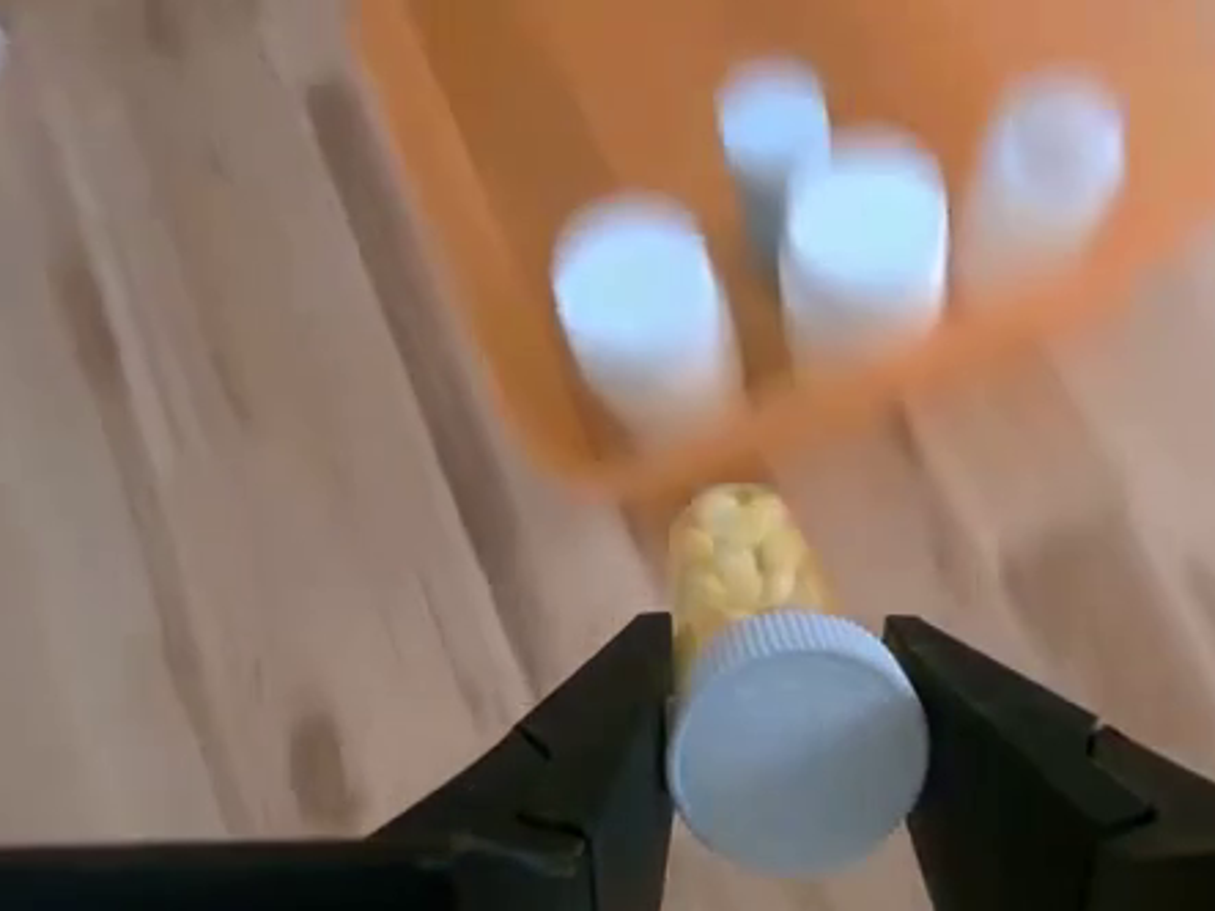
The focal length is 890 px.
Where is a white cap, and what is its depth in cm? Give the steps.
Position in the image: (796, 753)
Edges: (775, 870), (826, 615)
Span in pixels = sqrt((826 - 775)^2 + (870 - 615)^2) = 260 px
Actual span: about 2.6 cm
Distance from the camera = focal length * actual span / span in pixels = 890 * 2.6 / 260 = 8.9 cm
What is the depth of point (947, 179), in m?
0.271
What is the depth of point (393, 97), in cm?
30.4
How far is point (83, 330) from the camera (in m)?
0.298
